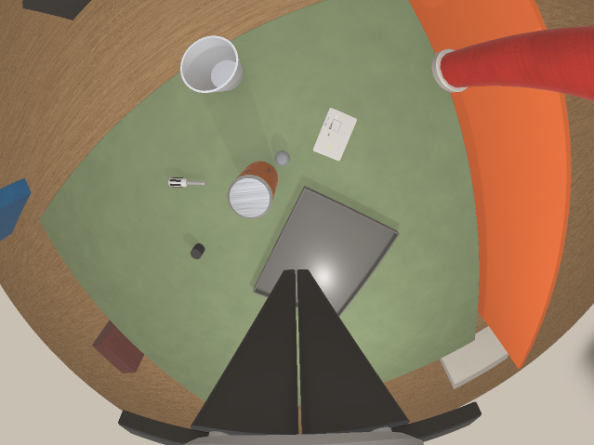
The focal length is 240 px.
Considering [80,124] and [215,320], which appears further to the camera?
[80,124]

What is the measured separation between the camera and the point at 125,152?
417 mm

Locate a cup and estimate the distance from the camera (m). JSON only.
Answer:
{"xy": [211, 65], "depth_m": 0.348}

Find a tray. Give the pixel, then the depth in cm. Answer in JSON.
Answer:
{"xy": [327, 248], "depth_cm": 50.7}

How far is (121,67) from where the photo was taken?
0.847m

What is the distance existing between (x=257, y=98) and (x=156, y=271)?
0.465 m

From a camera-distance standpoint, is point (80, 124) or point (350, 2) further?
point (80, 124)

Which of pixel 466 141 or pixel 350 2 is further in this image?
pixel 466 141

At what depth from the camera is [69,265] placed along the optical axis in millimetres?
538

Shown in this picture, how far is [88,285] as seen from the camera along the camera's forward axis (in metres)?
0.567

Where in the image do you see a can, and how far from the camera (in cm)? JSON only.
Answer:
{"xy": [253, 190], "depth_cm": 33.3}

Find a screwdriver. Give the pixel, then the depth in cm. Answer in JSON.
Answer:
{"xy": [182, 182], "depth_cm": 43.1}

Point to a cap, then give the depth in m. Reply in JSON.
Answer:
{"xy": [197, 251], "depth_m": 0.482}

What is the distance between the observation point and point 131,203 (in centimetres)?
46.4

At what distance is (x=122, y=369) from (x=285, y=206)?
137.1cm

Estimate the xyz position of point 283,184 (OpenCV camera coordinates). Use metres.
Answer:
(-0.024, -0.071, 0.455)

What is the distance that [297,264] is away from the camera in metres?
0.522

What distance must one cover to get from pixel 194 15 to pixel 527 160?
1337 millimetres

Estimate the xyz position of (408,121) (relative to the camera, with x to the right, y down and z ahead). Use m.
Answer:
(0.212, -0.192, 0.405)

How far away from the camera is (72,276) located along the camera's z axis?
1.377 metres

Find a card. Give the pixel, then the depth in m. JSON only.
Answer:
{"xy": [335, 134], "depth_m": 0.417}

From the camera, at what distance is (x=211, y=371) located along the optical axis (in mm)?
709

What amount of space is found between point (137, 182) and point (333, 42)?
0.480 meters
